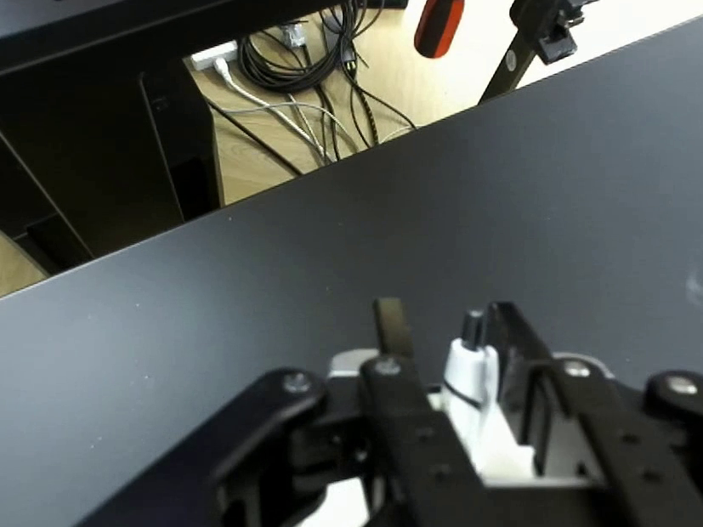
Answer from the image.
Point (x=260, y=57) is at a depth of 45.7 in.
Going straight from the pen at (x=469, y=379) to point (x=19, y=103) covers 7.6 in.
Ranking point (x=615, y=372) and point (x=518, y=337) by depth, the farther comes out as point (x=615, y=372).
